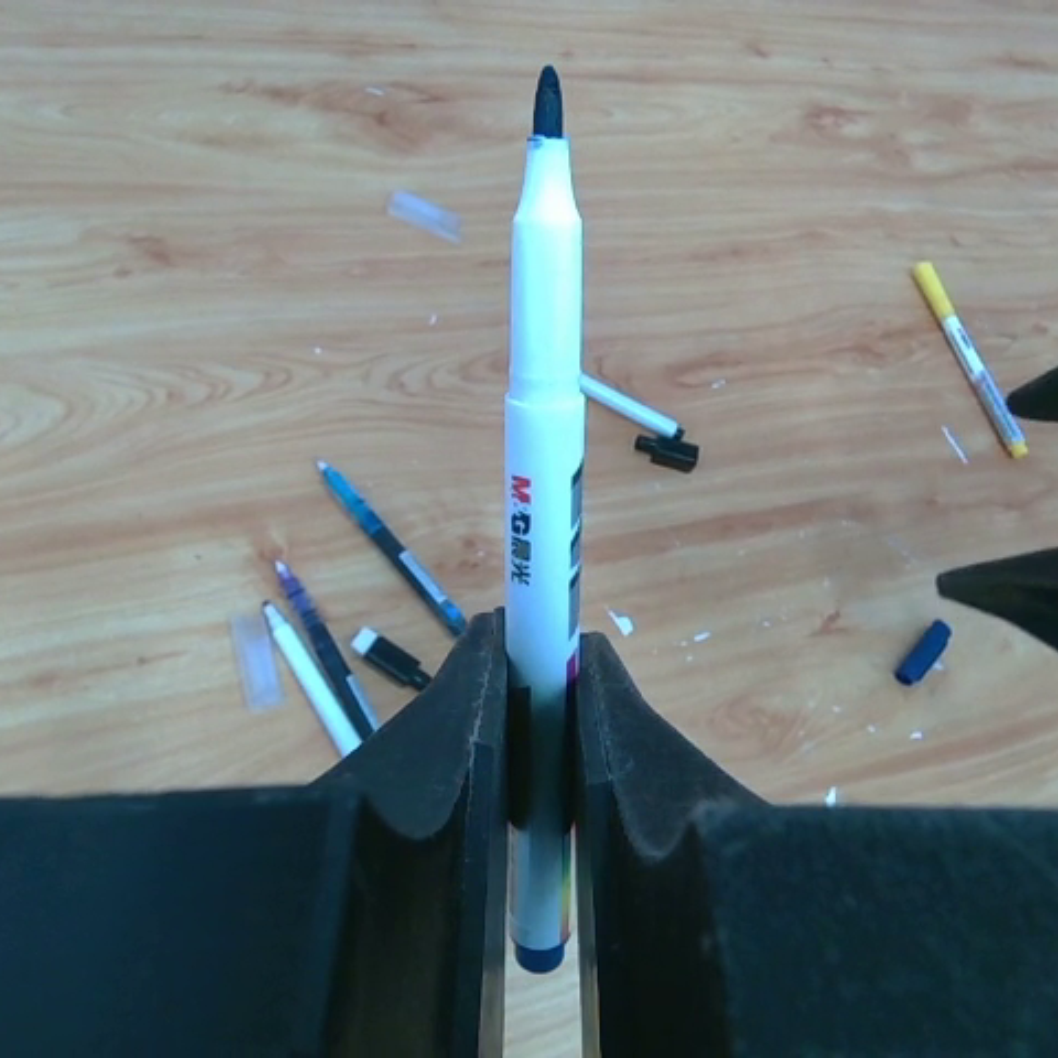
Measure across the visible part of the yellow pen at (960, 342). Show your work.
Actual size ~ 14.2 cm
Edges: (918, 263), (1021, 455)
Apparent size = sqrt((1021 - 918)**2 + (455 - 263)**2) = 218 px
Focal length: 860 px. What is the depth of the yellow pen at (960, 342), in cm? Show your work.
Depth = focal length * actual size / apparent size = 860 * 14.2 / 218 = 56.0 cm
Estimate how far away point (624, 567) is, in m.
0.438
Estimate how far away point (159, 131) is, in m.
0.462
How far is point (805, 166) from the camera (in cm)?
58.0
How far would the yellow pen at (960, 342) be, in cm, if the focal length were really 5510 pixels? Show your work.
Depth = focal length * actual size / apparent size = 5510 * 14.2 / 218 = 358.9 cm
